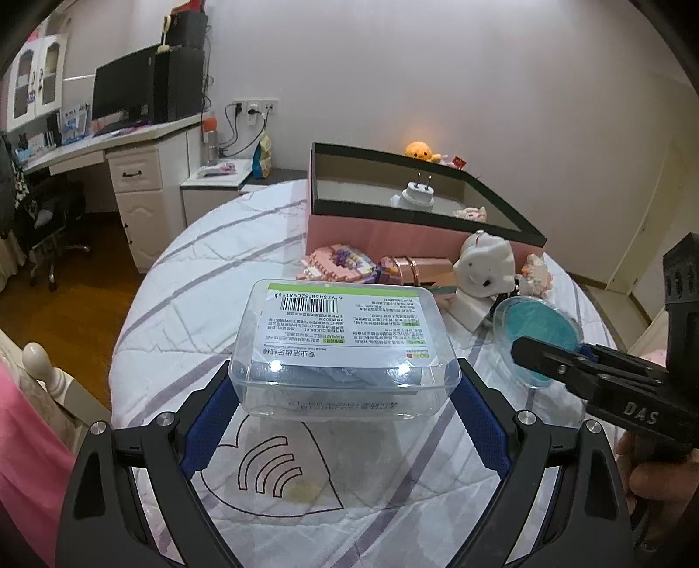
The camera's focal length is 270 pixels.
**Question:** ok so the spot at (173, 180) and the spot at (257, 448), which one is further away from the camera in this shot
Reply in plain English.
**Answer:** The spot at (173, 180) is more distant.

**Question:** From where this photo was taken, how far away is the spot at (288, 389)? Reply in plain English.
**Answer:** 8.7 centimeters.

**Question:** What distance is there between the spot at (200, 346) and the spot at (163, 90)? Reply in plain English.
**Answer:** I get 127.1 centimeters.

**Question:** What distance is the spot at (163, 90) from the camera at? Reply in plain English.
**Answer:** About 73.0 centimeters.

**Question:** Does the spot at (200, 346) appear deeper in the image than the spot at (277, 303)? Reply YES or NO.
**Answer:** YES

